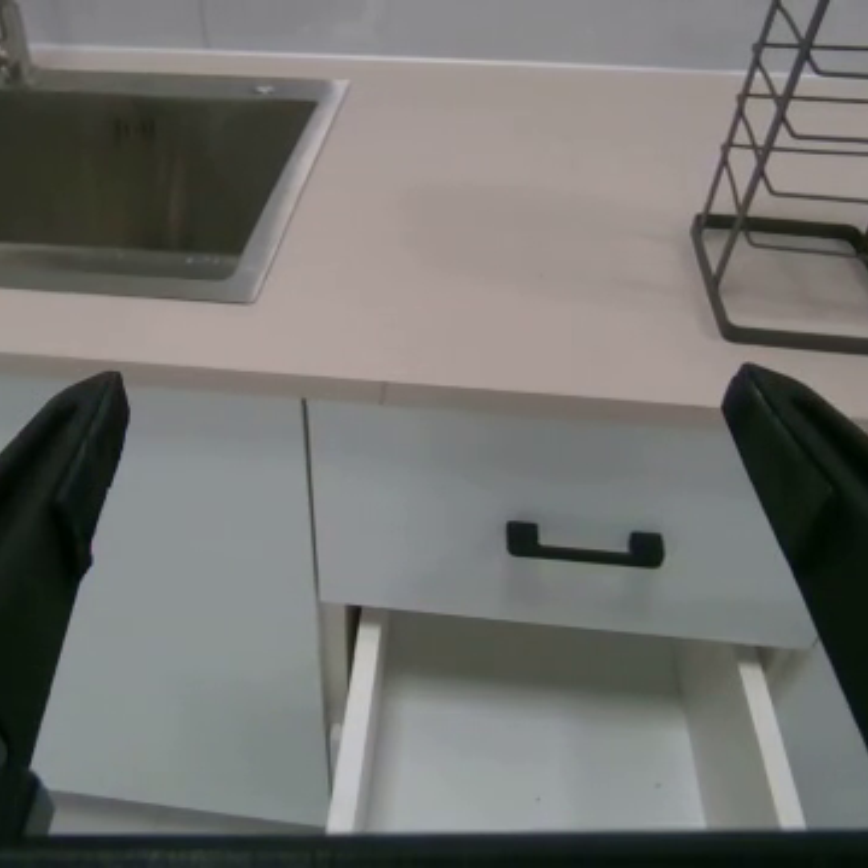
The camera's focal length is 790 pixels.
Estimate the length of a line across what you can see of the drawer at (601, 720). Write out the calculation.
Physical span ≈ 32.4 cm
Opposite edges: (342, 722), (774, 719)
Apparent span = √((774 - 342)² + (722 - 719)²) = 432 px
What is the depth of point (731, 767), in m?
0.62
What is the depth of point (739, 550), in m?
0.53
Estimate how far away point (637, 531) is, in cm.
52.3
